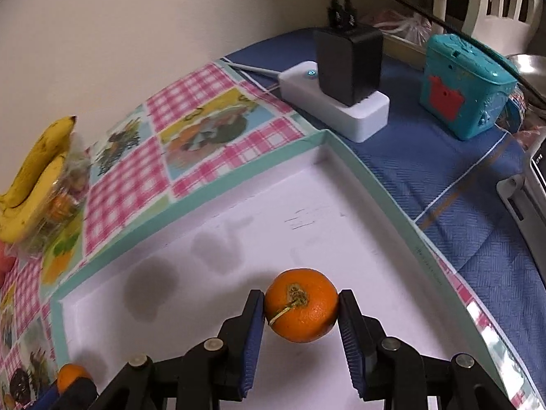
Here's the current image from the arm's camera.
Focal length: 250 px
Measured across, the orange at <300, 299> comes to 3.2 centimeters.
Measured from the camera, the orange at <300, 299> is 10.4 centimeters away.
